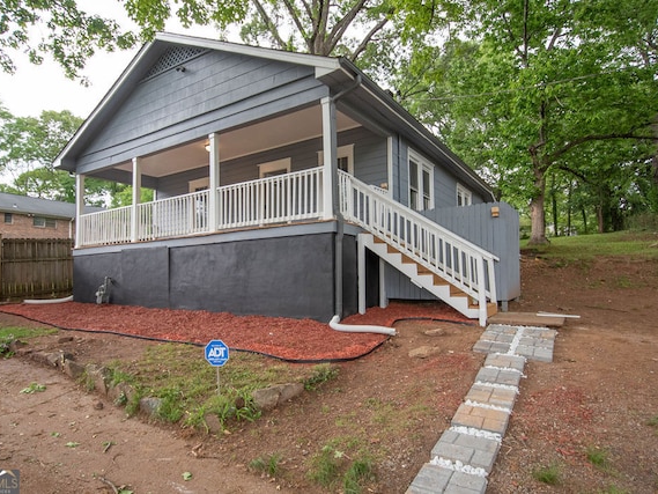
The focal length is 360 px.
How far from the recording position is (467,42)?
48.4 feet

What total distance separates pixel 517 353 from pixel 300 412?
2506mm

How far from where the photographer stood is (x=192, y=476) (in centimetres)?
223

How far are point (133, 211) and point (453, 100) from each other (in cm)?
1140

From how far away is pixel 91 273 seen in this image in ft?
31.4

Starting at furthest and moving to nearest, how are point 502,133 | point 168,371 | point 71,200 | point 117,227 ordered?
point 71,200, point 502,133, point 117,227, point 168,371

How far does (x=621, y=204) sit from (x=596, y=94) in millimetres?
16919

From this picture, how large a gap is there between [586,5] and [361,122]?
31.8 feet

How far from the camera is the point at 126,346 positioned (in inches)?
195

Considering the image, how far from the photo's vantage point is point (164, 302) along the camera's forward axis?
7.84 meters

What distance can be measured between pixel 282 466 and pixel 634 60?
1469 centimetres

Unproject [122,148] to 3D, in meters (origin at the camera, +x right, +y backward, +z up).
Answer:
(-5.54, -9.33, 2.62)

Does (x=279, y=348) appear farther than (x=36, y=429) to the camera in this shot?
Yes

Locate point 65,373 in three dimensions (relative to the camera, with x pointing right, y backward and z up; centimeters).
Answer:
(-313, -412, -150)

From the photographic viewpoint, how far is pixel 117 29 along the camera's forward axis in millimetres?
10913

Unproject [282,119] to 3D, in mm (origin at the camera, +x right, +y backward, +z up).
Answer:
(-988, -7487, 2677)

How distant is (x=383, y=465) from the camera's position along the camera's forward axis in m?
2.20

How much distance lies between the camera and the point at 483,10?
12642 mm

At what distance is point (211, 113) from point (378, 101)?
3.55m

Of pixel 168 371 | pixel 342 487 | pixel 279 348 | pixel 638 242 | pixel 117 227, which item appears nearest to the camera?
pixel 342 487

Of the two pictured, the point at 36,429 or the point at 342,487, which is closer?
the point at 342,487

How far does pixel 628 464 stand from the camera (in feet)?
7.10
